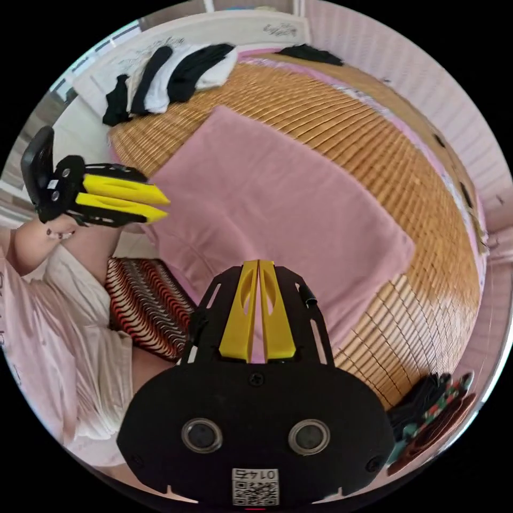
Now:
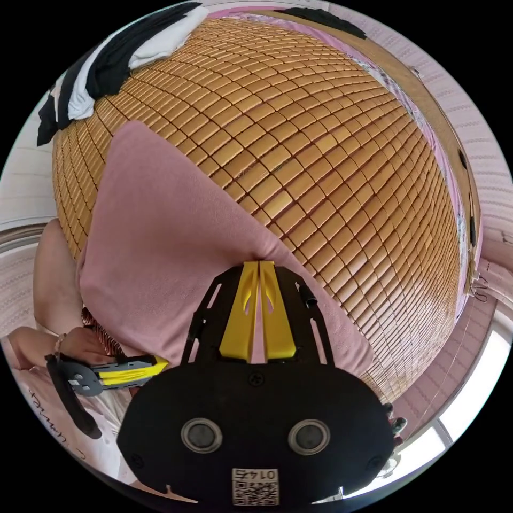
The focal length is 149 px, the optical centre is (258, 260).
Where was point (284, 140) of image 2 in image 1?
[303, 124]
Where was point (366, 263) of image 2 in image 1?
[372, 182]
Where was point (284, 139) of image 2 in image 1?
[303, 124]
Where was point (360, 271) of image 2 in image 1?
[370, 186]
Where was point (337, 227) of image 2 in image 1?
[344, 160]
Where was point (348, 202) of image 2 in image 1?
[346, 150]
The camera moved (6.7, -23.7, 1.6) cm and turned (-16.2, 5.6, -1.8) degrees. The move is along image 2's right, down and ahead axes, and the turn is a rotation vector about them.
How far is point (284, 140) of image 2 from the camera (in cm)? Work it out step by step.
Same point in image 1: (303, 124)
Lens distortion: too large to triangulate
Depth: about 15.9 cm
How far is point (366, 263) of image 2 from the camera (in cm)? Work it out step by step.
Same point in image 1: (372, 182)
Lens distortion: too large to triangulate
Depth: about 19.8 cm
